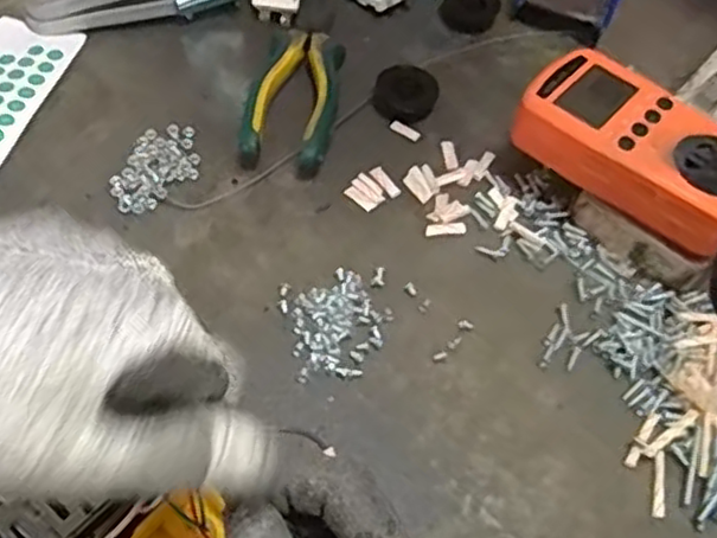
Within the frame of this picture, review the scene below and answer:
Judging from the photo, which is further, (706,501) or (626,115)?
(626,115)

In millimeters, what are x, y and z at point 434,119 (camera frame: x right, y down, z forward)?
(47, -94, 482)

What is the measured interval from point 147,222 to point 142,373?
22.8cm

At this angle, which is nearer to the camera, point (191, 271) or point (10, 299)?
point (10, 299)

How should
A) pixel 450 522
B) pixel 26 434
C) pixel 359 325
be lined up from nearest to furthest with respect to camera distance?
pixel 26 434 < pixel 450 522 < pixel 359 325

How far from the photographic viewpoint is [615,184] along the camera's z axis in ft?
1.308

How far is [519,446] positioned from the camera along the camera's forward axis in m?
0.369

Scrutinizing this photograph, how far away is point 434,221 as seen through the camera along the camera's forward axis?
1.431 ft

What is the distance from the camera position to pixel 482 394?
0.383m

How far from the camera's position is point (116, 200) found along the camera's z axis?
42.1 cm

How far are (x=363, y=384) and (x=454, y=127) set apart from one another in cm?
18.5

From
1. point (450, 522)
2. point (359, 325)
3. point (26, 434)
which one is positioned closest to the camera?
point (26, 434)

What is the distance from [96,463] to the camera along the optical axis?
19.8 centimetres

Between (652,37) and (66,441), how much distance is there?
1.680 ft

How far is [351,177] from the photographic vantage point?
0.448 meters

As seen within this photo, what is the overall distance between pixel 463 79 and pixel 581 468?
26.0cm

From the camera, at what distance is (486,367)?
39.0cm

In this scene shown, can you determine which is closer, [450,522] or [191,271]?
[450,522]

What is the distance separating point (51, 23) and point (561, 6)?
335mm

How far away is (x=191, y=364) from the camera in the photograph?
214 mm

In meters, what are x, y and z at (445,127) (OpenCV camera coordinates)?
(0.053, -0.088, 0.478)

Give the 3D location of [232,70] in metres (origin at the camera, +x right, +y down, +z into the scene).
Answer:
(-0.081, -0.127, 0.490)

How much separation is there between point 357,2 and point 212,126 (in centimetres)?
15.5
